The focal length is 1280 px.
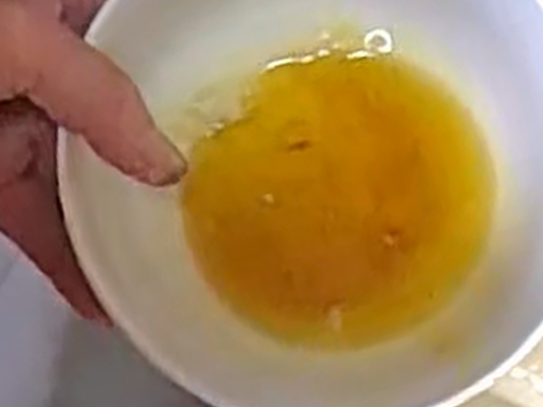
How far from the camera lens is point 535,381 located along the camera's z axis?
1.518 ft

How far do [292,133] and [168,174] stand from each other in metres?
0.084

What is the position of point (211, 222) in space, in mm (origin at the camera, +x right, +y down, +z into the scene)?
(-20, 6, 421)

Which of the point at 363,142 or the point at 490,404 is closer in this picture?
the point at 363,142

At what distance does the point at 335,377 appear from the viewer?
15.15 inches

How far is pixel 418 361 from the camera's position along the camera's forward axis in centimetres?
37.8

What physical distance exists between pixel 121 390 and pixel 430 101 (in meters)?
0.910

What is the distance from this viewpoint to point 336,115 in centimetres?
41.7

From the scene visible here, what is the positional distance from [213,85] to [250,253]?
5.6cm

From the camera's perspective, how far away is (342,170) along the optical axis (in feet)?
1.375

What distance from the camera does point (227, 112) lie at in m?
0.417

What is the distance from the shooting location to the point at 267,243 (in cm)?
41.9

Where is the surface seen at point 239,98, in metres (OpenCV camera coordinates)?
(-0.010, -0.034, 0.416)

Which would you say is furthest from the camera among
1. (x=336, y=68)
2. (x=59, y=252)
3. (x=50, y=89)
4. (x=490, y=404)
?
(x=490, y=404)

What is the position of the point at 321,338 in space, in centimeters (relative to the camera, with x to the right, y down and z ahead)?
(1.5, 4.2, 39.8)

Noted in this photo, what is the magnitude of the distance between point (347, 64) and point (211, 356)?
10.7 cm

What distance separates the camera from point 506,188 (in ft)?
1.295

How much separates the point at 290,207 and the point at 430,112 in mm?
55

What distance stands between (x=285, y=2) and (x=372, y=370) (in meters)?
0.117

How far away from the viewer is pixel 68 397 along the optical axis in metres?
1.283

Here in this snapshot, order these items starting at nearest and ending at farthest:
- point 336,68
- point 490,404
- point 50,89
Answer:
point 50,89 < point 336,68 < point 490,404

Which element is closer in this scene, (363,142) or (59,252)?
(59,252)

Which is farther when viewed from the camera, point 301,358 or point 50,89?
point 301,358
